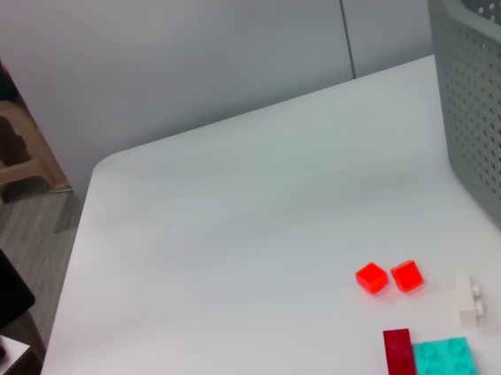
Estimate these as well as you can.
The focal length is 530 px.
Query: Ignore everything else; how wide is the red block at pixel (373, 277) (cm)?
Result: Looks like 1.8 cm.
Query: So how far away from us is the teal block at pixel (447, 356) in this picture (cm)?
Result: The teal block at pixel (447, 356) sits about 30.5 cm away.
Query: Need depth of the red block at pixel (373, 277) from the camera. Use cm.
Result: Depth: 37.4 cm.
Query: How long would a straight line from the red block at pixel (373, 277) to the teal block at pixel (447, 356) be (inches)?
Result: 3.2 in
